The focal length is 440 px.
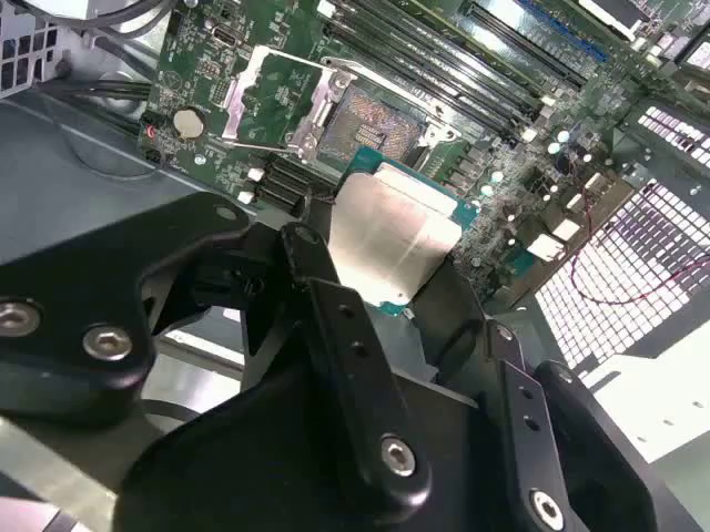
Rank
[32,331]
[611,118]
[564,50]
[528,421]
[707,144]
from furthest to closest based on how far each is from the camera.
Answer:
1. [611,118]
2. [564,50]
3. [707,144]
4. [528,421]
5. [32,331]

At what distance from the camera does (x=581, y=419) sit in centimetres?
9.8

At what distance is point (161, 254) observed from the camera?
0.080m

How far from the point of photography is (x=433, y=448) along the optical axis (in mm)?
75

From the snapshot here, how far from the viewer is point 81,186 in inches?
10.41

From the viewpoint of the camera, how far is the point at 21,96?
11.47 inches

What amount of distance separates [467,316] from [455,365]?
1.5 cm

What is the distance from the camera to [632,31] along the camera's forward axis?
0.203m

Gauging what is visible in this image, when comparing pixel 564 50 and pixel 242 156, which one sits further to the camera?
pixel 242 156

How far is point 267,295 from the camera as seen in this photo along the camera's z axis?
0.105 meters

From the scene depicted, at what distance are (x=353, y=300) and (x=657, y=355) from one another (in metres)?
0.204

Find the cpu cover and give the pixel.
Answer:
[234, 102]

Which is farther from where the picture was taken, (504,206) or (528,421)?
(504,206)

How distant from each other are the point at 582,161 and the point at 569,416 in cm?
25.8

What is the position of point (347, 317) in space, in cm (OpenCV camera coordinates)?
(-0.1, 1.0, 8.4)

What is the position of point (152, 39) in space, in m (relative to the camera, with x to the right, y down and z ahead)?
(-0.131, -0.147, 0.284)

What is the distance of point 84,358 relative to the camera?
55 mm

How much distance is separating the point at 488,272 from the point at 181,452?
342 millimetres
